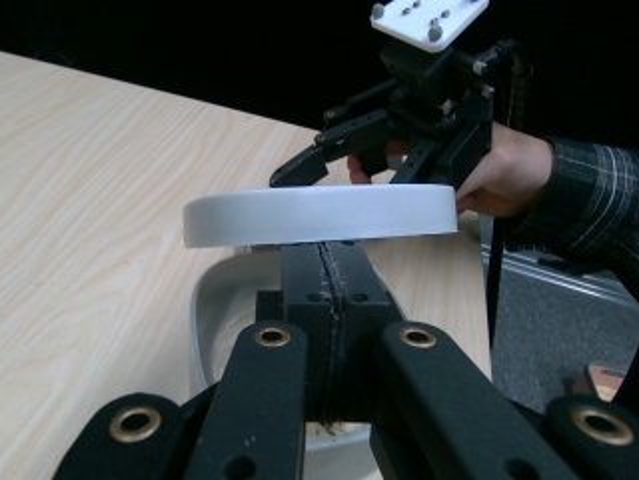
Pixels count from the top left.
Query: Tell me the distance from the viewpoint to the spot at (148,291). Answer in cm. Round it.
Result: 27 cm
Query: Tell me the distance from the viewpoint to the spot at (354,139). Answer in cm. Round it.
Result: 29 cm
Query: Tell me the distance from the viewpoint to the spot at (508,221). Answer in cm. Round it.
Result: 34 cm
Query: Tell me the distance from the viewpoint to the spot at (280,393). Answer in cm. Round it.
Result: 6 cm
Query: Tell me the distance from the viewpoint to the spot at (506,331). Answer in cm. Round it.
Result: 120 cm
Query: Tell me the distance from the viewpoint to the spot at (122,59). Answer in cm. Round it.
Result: 134 cm
